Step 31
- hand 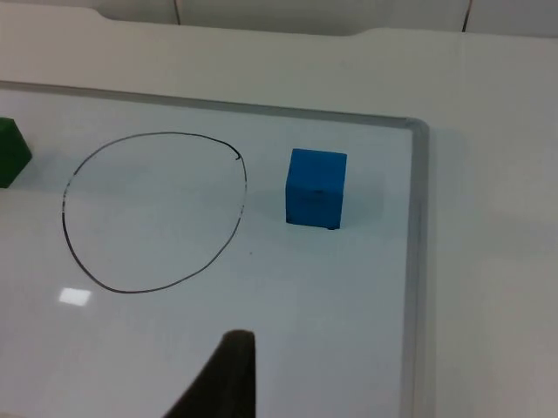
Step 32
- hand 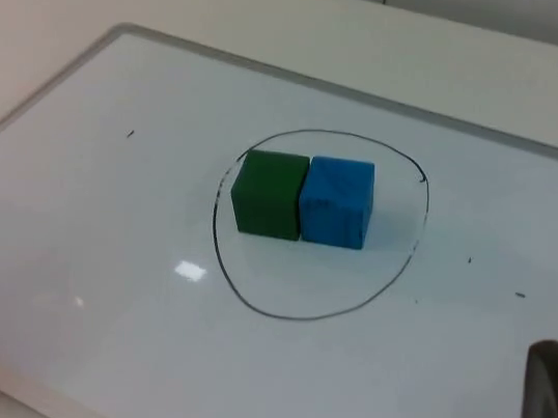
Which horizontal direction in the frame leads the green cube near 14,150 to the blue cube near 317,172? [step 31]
Right.
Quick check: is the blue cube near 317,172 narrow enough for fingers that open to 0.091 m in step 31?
Yes.
